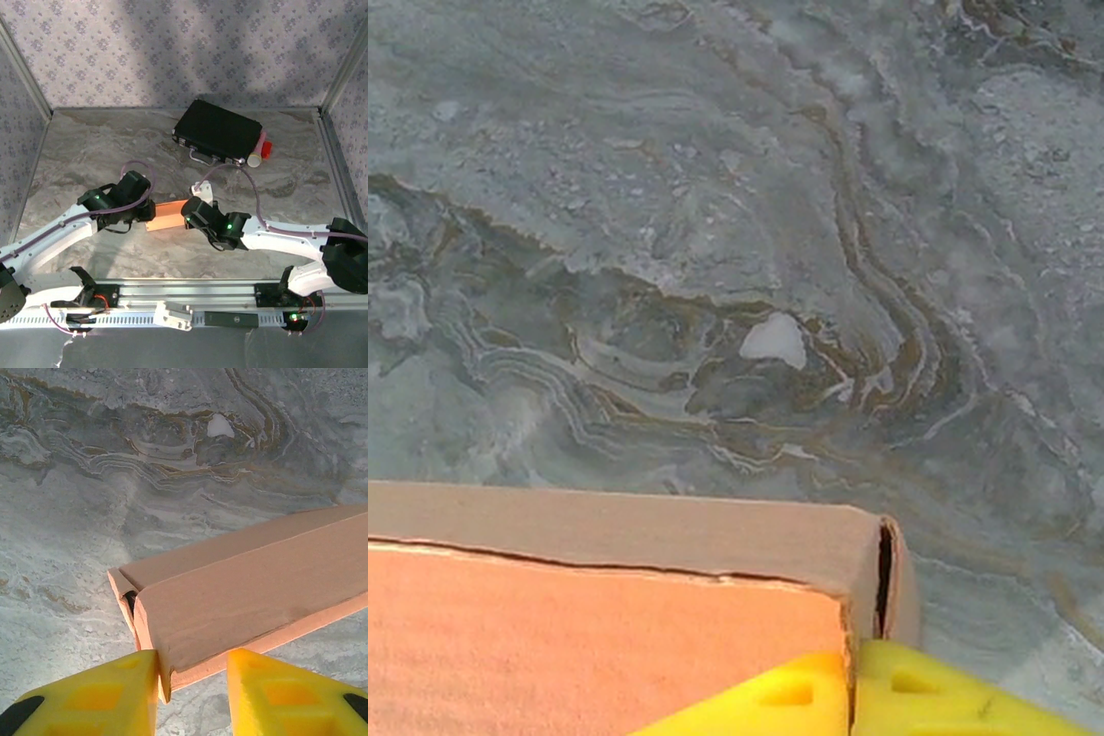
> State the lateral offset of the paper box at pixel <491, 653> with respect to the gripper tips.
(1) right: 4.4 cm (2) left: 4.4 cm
2
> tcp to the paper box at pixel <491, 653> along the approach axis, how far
0.6 cm
